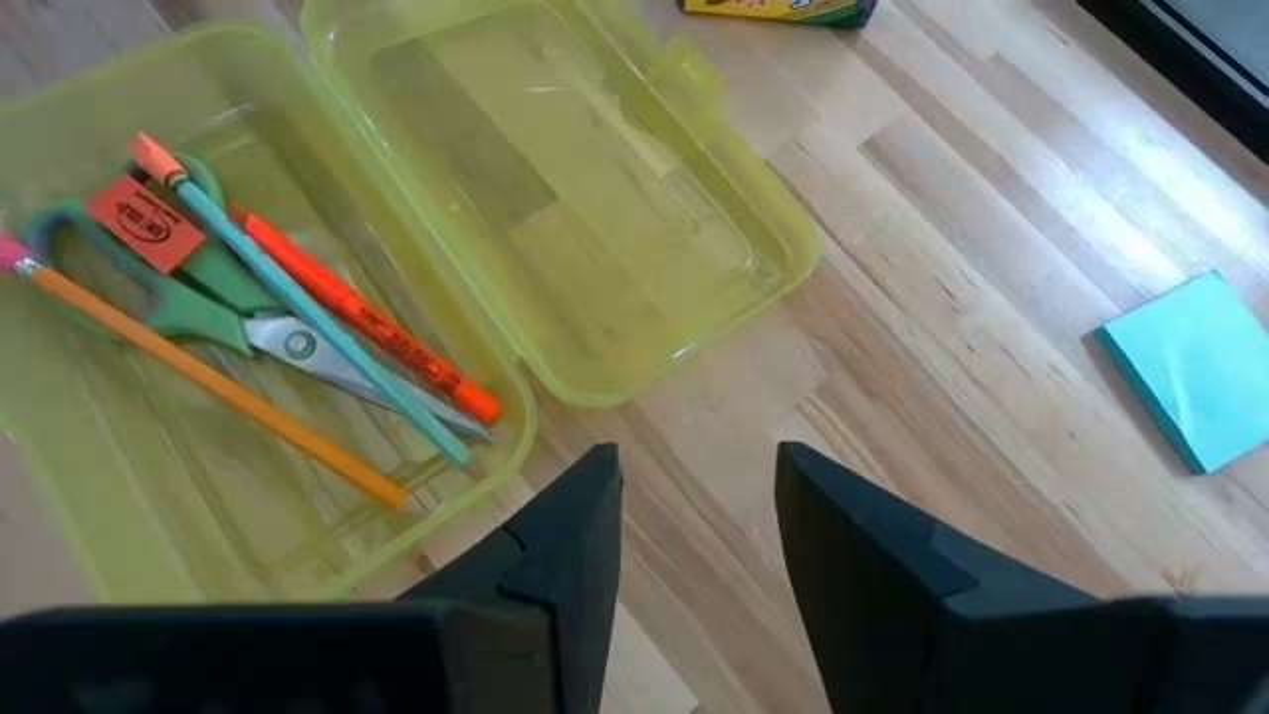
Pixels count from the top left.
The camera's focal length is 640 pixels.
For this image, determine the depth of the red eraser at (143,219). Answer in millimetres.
244 millimetres
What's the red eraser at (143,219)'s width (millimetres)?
21 millimetres
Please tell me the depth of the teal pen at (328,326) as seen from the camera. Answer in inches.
9.5 inches
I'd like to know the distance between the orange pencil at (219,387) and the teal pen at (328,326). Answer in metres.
0.045 metres
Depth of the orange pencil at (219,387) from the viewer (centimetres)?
23.6 centimetres
